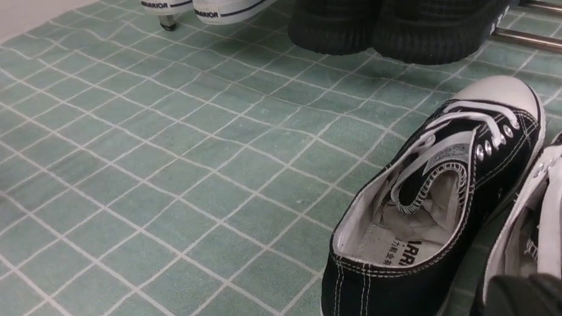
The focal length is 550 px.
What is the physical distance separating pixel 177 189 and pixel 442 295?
0.21 m

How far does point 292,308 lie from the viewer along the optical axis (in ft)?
1.02

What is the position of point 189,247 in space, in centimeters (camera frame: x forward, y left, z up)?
(35.9, 6.0, -5.8)

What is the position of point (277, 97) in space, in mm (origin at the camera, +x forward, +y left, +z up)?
(486, 3, 53)

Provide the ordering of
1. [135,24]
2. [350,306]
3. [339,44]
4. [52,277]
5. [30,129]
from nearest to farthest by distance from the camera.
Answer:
[350,306] < [52,277] < [339,44] < [30,129] < [135,24]

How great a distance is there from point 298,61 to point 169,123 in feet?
0.46

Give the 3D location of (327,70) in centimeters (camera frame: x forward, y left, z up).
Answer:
(51.0, -4.2, 8.0)

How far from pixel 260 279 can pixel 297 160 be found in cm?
11.4

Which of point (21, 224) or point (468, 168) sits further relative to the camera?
point (21, 224)

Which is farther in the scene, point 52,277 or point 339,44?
point 339,44

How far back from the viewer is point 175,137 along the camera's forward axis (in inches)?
18.22

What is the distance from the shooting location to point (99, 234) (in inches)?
14.97

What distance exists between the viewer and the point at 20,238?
0.39 m

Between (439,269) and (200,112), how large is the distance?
11.27 inches

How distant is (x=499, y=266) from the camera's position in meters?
0.27

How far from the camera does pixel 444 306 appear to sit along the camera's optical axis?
28.0 cm

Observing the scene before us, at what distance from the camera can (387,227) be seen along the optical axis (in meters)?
0.31

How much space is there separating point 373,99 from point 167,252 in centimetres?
21.6

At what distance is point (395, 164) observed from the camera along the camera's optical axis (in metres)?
0.31

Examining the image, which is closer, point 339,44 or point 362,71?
point 339,44

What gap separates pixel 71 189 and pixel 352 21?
0.25 metres

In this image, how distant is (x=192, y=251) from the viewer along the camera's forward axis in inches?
13.98

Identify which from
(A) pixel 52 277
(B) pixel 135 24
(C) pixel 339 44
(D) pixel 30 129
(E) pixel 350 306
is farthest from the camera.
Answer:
(B) pixel 135 24
